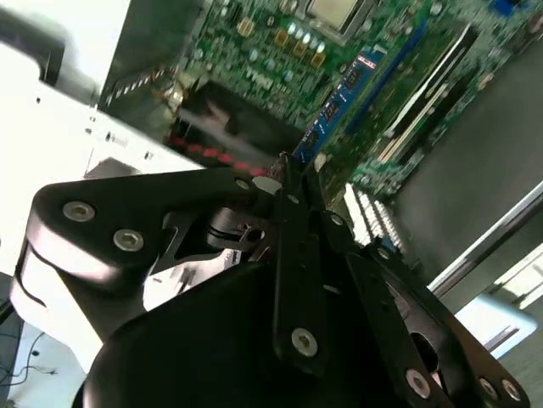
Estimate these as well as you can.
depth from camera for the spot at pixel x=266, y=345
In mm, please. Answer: about 65 mm
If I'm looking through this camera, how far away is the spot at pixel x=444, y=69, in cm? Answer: about 23.2 cm
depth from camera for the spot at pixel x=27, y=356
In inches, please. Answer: about 67.7 in
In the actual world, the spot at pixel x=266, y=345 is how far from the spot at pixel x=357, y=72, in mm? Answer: about 128 mm
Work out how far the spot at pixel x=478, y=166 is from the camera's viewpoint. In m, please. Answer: about 0.271 m
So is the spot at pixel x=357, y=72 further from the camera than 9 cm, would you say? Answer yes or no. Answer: yes
